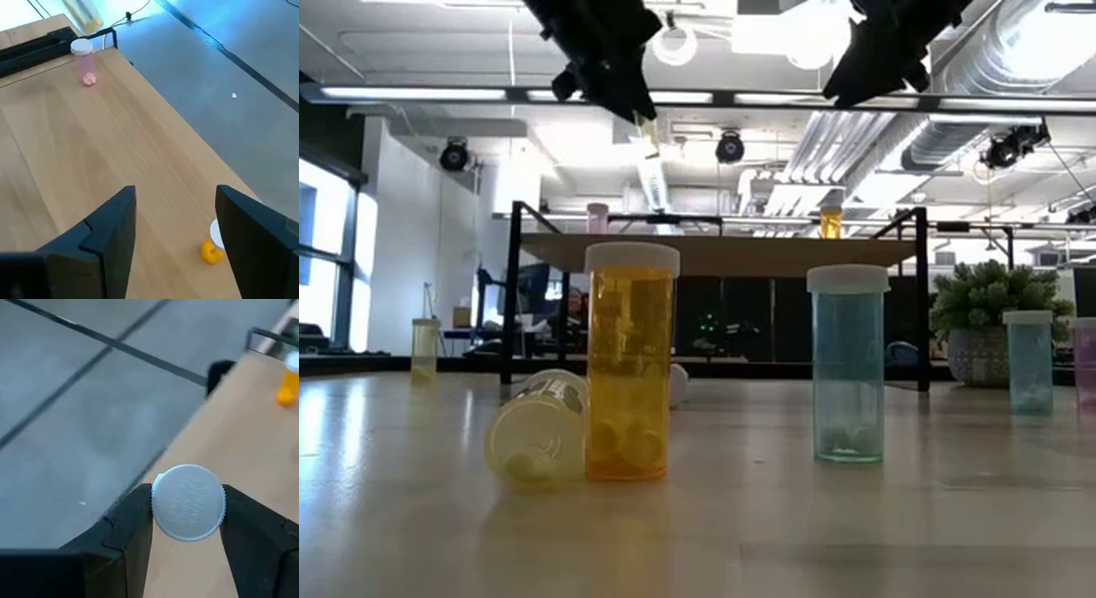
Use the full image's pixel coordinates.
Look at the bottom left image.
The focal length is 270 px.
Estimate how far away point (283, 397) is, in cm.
31.6
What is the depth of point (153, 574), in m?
0.24
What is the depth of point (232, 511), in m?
0.09
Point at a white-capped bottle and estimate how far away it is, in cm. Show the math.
Location: (188, 502)
Edge pixels: (188, 464), (188, 541)
Apparent span = 541 - 464 = 77 px
Actual span ≈ 2.7 cm
Depth = focal length · actual span / apparent span = 270 · 2.7 / 77 = 9.5 cm
